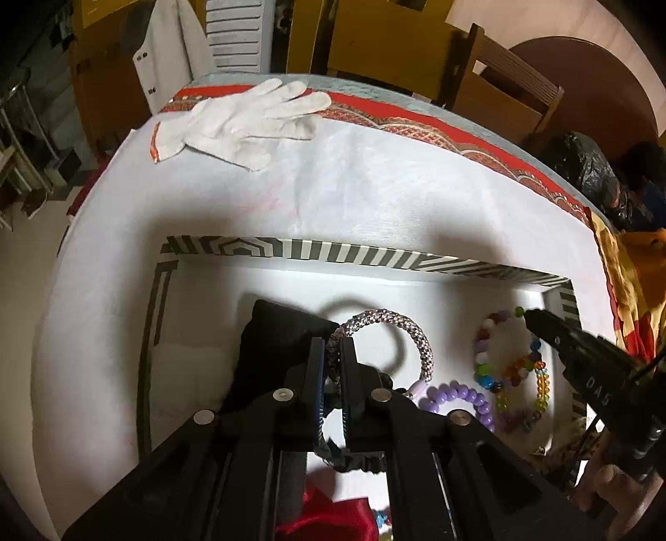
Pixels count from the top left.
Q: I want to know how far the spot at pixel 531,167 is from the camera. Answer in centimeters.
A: 31.1 centimeters
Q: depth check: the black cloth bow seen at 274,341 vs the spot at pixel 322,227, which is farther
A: the spot at pixel 322,227
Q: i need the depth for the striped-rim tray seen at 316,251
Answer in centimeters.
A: 13.9 centimeters
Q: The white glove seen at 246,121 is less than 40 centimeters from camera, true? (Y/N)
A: Y
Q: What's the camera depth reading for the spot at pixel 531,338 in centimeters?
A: 17.7 centimeters
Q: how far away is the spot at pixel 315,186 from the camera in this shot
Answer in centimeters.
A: 19.4 centimeters
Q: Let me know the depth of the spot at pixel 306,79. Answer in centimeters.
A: 27.0 centimeters
